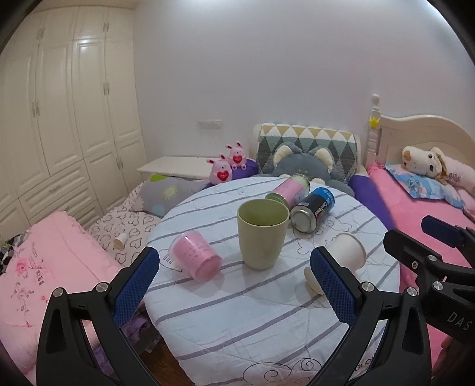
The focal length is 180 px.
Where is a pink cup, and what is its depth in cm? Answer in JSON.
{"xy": [196, 260], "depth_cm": 25.3}
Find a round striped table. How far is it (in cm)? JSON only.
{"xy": [237, 320], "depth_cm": 20.8}
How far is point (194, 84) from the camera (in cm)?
134.6
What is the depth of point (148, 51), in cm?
131.2
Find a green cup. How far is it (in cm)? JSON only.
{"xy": [262, 233], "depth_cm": 24.3}
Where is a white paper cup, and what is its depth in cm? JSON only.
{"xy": [346, 252], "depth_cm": 22.3}
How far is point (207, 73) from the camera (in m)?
1.25
